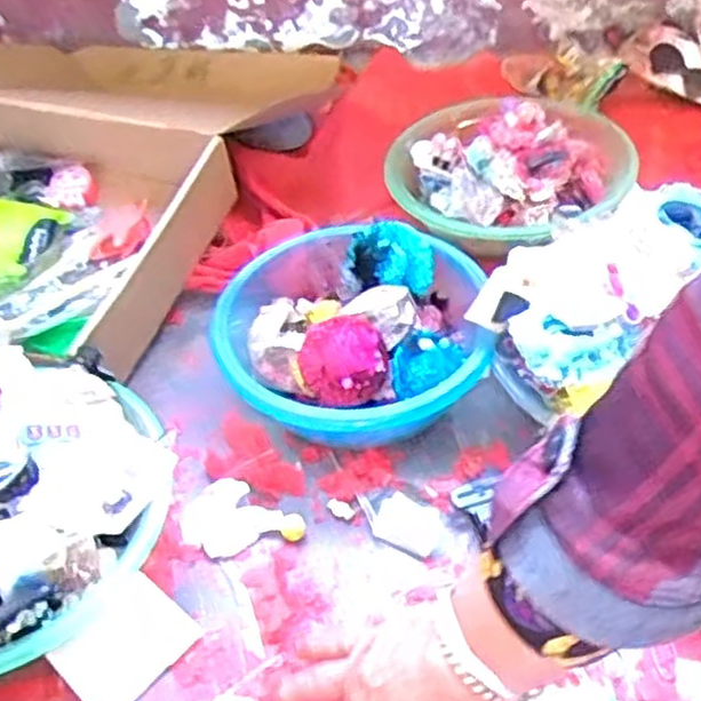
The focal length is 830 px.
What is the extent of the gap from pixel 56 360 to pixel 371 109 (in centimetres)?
54.6

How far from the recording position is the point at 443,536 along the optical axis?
1.979ft

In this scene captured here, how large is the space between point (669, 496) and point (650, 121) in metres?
0.77

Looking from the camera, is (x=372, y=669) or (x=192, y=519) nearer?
(x=372, y=669)

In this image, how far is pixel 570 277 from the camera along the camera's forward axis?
2.009 feet

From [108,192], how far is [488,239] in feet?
1.32

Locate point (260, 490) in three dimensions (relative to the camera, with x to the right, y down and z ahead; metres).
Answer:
(-0.068, 0.105, 0.629)

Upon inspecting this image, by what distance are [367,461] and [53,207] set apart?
42.5 centimetres

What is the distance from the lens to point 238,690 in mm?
529

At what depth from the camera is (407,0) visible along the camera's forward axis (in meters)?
1.07

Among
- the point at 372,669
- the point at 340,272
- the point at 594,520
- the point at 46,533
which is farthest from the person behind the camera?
the point at 340,272

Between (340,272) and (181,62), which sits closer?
(340,272)

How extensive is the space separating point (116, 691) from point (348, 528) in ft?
0.62

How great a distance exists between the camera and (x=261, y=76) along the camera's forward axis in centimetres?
108.8

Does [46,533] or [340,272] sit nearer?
[46,533]

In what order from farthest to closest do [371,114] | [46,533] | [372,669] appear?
1. [371,114]
2. [46,533]
3. [372,669]

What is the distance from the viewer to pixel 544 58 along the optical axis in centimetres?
104.8

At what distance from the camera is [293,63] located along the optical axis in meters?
1.10

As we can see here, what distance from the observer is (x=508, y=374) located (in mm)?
620

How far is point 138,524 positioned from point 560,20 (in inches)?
33.37

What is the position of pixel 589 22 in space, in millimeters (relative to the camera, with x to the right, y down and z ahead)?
(308, -424, 1059)

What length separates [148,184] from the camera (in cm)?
88.5

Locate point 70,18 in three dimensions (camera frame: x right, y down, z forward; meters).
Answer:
(-0.406, -0.481, 1.197)
